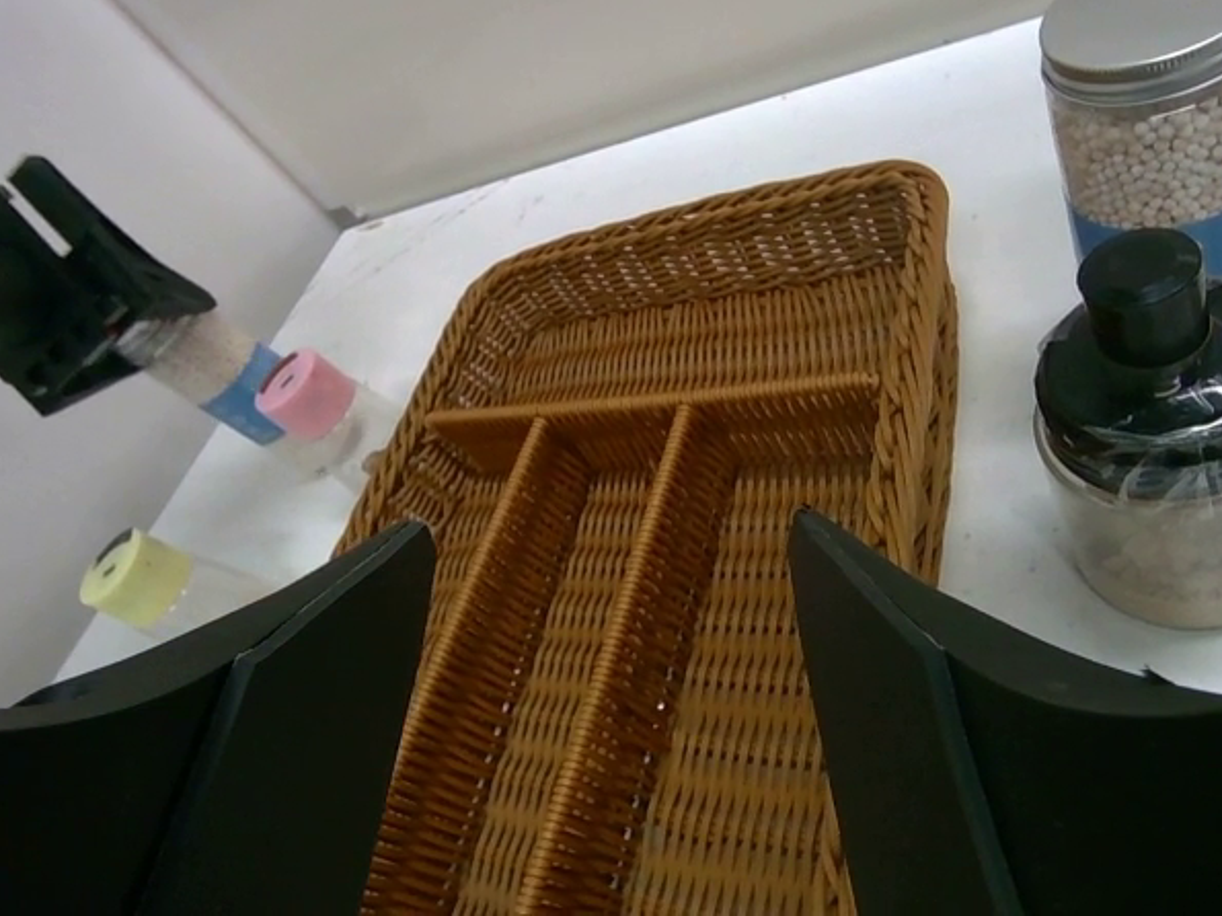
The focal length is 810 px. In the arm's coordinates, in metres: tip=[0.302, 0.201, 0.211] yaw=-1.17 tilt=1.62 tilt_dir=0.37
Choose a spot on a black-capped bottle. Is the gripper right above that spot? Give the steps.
Black-capped bottle: at (1163, 454)
Where the gripper would land: (905, 815)
Error right in the image ≈ 0.102 m
Error up in the image ≈ 0.036 m
Image right, in the arm's axes = (cos(yaw), sin(yaw)) = (cos(-1.17), sin(-1.17)) = (0.390, -0.921)
Image up, in the arm's axes = (-sin(yaw), cos(yaw)) = (0.921, 0.390)
Move = error right * image right + error up * image up = 0.102 * (0.390, -0.921) + 0.036 * (0.921, 0.390) = (0.073, -0.080) m
Target = tip + move = (0.302, 0.201) + (0.073, -0.080) = (0.375, 0.121) m
Length of the move = sqrt(0.073^2 + (-0.080)^2) = 0.108 m
Lined up (within 0.02 m)? 0.108 >= 0.02, so no
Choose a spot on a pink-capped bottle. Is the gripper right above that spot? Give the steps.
Pink-capped bottle: at (304, 395)
Where the gripper would land: (905, 815)
Error right in the image ≈ -0.250 m
Error up in the image ≈ 0.236 m
Image right, in the arm's axes = (cos(yaw), sin(yaw)) = (cos(-1.17), sin(-1.17)) = (0.390, -0.921)
Image up, in the arm's axes = (-sin(yaw), cos(yaw)) = (0.921, 0.390)
Move = error right * image right + error up * image up = -0.250 * (0.390, -0.921) + 0.236 * (0.921, 0.390) = (0.120, 0.322) m
Target = tip + move = (0.302, 0.201) + (0.120, 0.322) = (0.422, 0.523) m
Length of the move = sqrt(0.120^2 + 0.322^2) = 0.344 m
Lined up (within 0.02 m)? 0.344 >= 0.02, so no
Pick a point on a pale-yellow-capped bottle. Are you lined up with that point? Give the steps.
Pale-yellow-capped bottle: at (136, 578)
Where the gripper would land: (905, 815)
Error right in the image ≈ -0.351 m
Error up in the image ≈ 0.153 m
Image right, in the arm's axes = (cos(yaw), sin(yaw)) = (cos(-1.17), sin(-1.17)) = (0.390, -0.921)
Image up, in the arm's axes = (-sin(yaw), cos(yaw)) = (0.921, 0.390)
Move = error right * image right + error up * image up = -0.351 * (0.390, -0.921) + 0.153 * (0.921, 0.390) = (0.004, 0.383) m
Target = tip + move = (0.302, 0.201) + (0.004, 0.383) = (0.306, 0.584) m
Length of the move = sqrt(0.004^2 + 0.383^2) = 0.383 m
Lined up (within 0.02 m)? 0.383 >= 0.02, so no
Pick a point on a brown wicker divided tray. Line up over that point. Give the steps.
Brown wicker divided tray: at (921, 341)
Where the gripper would land: (905, 815)
Error right in the image ≈ 0.059 m
Error up in the image ≈ 0.138 m
Image right, in the arm's axes = (cos(yaw), sin(yaw)) = (cos(-1.17), sin(-1.17)) = (0.390, -0.921)
Image up, in the arm's axes = (-sin(yaw), cos(yaw)) = (0.921, 0.390)
Move = error right * image right + error up * image up = 0.059 * (0.390, -0.921) + 0.138 * (0.921, 0.390) = (0.150, -0.001) m
Target = tip + move = (0.302, 0.201) + (0.150, -0.001) = (0.452, 0.200) m
Length of the move = sqrt(0.150^2 + (-0.001)^2) = 0.150 m
Already lined up (within 0.02 m)? 0.150 >= 0.02, so no
